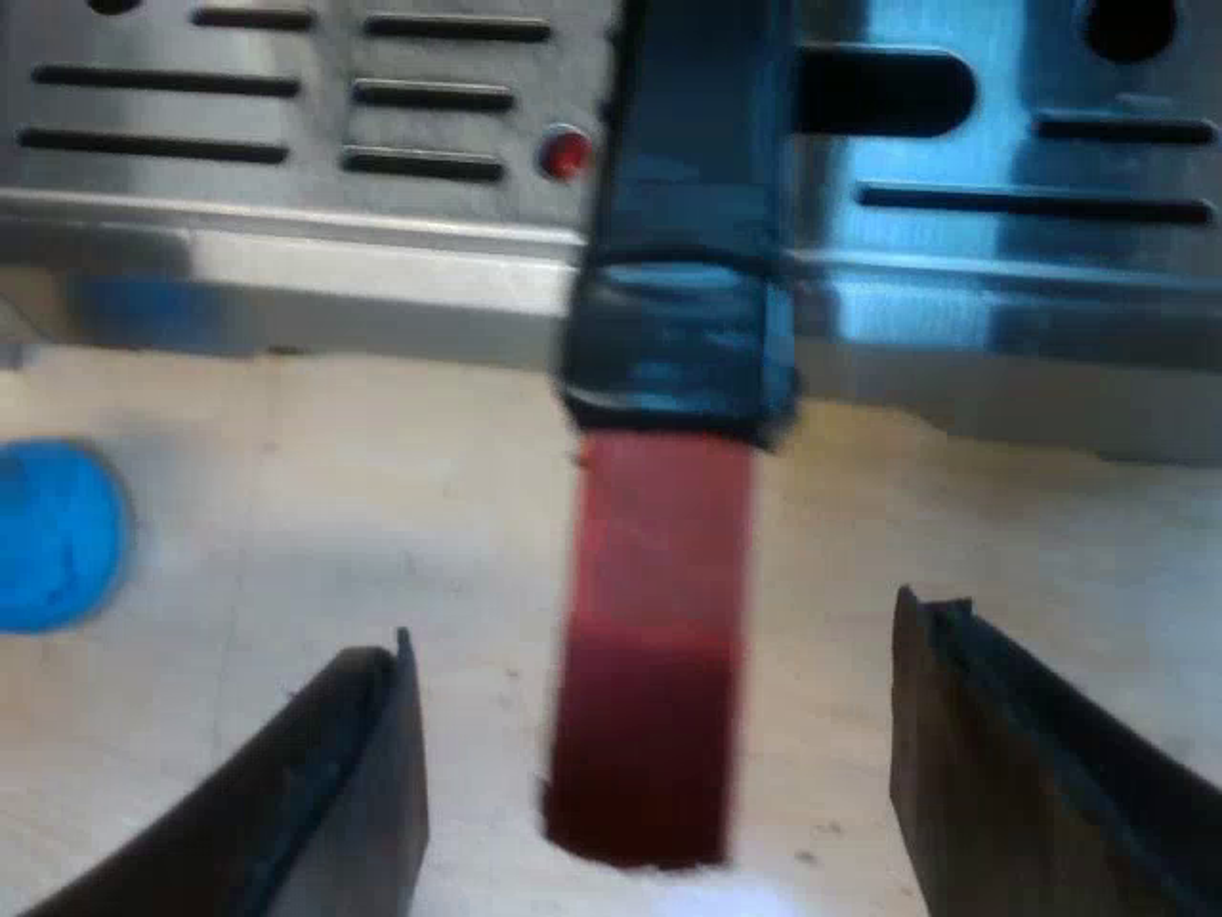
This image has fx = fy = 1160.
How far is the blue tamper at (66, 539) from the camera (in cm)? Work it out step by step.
Physical size ≈ 4.9 cm
Opposite edges: (66, 440), (66, 625)
Apparent size = 625 - 440 = 185 px
Distance = focal length * physical size / apparent size = 1160 * 4.9 / 185 = 30.7 cm
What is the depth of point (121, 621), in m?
0.303
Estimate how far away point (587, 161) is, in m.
0.246
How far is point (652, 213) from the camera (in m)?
0.139
